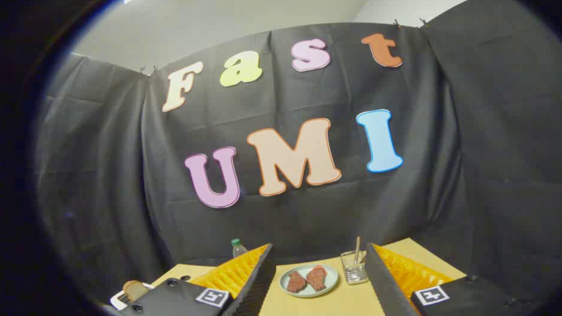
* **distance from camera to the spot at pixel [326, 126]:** 0.826 metres
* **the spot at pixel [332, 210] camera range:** 0.815 metres
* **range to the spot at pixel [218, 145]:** 0.923 metres
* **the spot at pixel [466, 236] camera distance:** 0.602 metres
